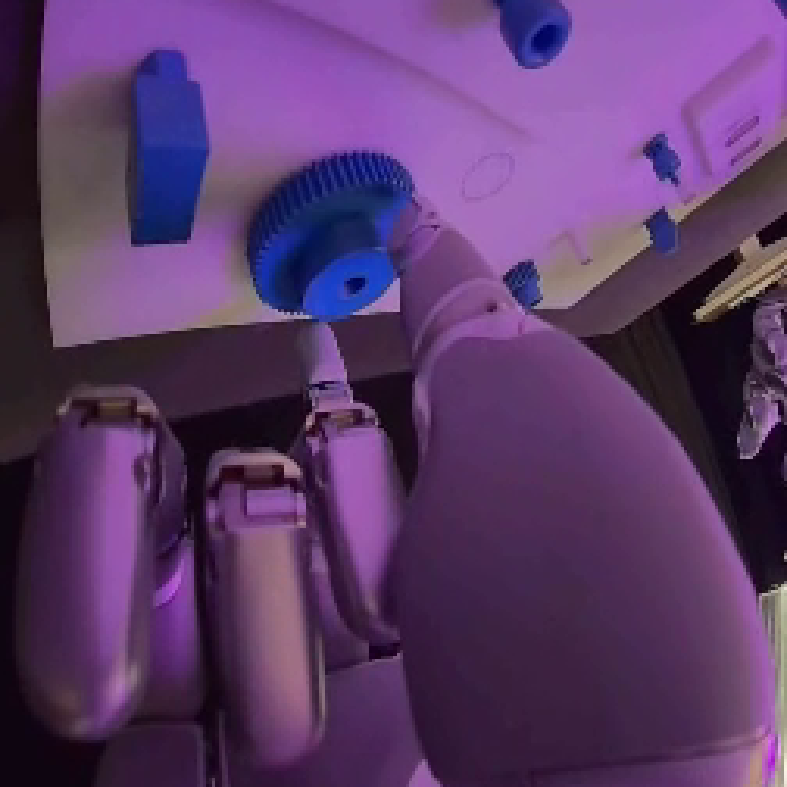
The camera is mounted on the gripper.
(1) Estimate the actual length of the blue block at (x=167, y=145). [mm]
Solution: 31
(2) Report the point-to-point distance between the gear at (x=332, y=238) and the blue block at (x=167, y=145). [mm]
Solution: 63
